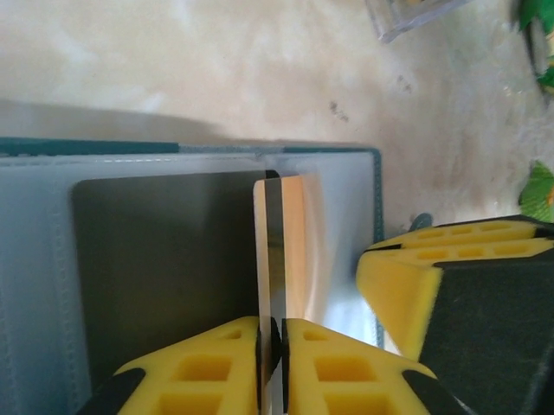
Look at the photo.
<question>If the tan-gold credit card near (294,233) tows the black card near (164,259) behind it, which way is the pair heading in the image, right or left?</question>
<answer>right</answer>
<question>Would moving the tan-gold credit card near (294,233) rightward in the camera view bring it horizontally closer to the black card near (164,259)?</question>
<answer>no</answer>
